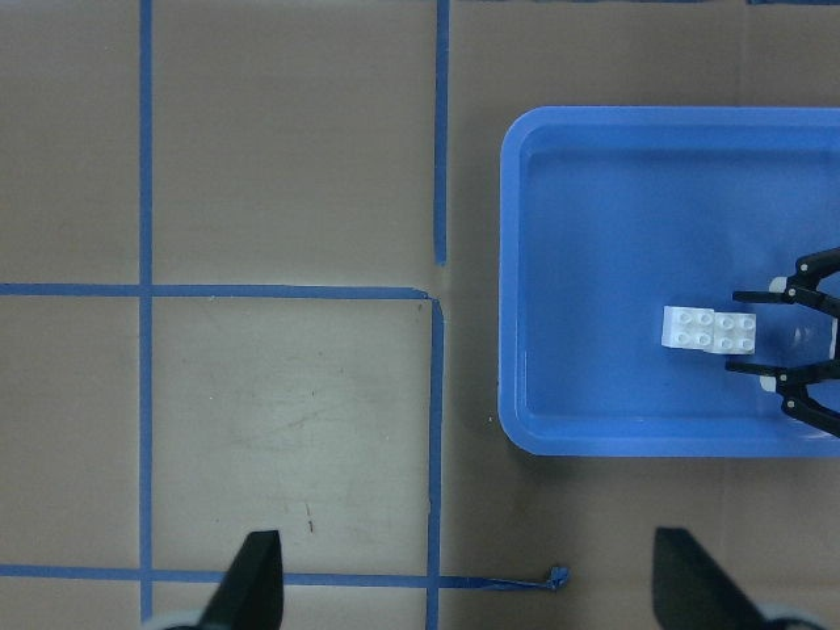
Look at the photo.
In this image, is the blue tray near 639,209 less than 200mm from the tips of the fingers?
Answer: no
